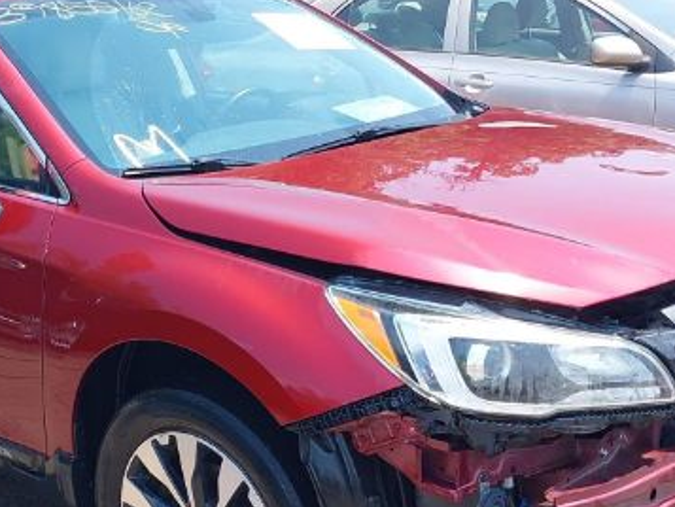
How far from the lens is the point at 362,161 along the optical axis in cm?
367

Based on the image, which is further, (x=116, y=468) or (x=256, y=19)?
(x=256, y=19)

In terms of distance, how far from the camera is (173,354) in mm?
3309

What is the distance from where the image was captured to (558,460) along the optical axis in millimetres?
2946

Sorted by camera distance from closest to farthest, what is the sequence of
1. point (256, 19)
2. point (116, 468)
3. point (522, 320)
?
point (522, 320)
point (116, 468)
point (256, 19)

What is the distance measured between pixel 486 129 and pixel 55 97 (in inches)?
52.9

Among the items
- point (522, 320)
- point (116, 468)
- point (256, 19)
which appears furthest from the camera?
point (256, 19)

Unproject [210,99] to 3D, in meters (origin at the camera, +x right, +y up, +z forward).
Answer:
(-0.38, 0.46, 3.96)

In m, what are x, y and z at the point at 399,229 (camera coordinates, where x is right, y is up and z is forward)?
(0.14, 0.05, 3.07)

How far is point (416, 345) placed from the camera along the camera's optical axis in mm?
2857

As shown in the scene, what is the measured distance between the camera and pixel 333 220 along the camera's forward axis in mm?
3125

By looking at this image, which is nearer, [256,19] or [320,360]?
[320,360]

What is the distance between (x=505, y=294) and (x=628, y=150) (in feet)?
3.86

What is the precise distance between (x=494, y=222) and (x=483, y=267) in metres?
0.23

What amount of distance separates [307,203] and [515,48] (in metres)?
4.94

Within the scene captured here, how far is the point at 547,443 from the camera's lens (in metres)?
2.93

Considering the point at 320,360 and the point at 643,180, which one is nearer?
the point at 320,360

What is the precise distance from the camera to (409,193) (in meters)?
3.34

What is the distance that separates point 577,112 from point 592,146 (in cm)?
377

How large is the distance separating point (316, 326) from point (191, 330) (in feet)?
1.14

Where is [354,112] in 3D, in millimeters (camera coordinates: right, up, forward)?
(49, 441, 4189)

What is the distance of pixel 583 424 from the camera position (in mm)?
2835

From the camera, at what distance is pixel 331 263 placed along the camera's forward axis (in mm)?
3025
